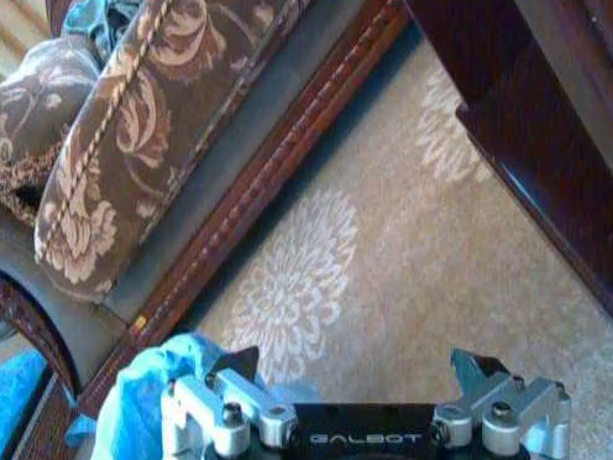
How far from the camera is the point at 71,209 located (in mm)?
871

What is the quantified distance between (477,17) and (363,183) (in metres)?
0.37

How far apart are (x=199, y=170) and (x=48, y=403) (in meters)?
1.09

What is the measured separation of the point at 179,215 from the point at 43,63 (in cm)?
56.6

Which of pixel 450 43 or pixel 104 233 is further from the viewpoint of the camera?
pixel 104 233

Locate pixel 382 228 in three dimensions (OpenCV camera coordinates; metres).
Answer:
(0.137, -0.003, 0.714)

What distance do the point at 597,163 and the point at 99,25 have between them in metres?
1.51

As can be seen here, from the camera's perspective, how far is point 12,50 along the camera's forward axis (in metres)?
2.26

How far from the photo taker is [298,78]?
871 mm

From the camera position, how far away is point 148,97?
0.79m

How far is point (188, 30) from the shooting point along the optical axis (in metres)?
0.75

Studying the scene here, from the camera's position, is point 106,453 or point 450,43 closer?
point 106,453

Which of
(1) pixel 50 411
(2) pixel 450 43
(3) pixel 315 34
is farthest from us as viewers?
(1) pixel 50 411

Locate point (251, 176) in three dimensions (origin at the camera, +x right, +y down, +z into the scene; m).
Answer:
(-0.126, -0.094, 0.943)

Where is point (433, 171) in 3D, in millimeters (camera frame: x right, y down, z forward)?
(217, -75, 676)

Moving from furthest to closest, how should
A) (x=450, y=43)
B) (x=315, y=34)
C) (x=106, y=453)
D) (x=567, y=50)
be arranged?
(x=315, y=34) → (x=450, y=43) → (x=106, y=453) → (x=567, y=50)

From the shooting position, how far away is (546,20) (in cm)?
15.7

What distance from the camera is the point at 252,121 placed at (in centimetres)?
89.8

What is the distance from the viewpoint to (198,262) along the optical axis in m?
1.02

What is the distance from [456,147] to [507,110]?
162 mm

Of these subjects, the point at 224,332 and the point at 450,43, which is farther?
the point at 224,332

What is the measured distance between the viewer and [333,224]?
2.791ft

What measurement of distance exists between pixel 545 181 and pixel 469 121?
15.8 centimetres
